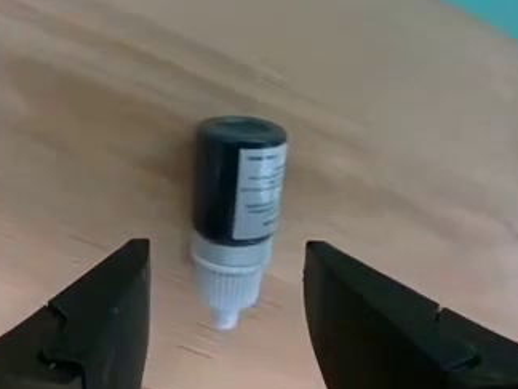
What planar nudge makes the fingers point straight at the white printed label? I need it in millimeters.
Answer: right by 4 millimeters; up by 23 millimeters
If I'm looking through this camera, how far away is the white printed label? I need it in millimeters.
Answer: 102 millimeters
